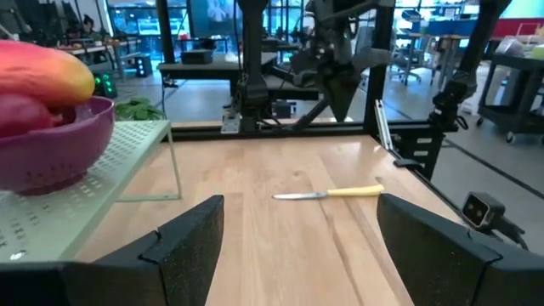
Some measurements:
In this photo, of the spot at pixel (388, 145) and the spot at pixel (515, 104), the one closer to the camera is the spot at pixel (388, 145).
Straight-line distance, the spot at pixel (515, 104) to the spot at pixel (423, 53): 2118 mm.
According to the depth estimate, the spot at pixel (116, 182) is 283 mm from the camera.
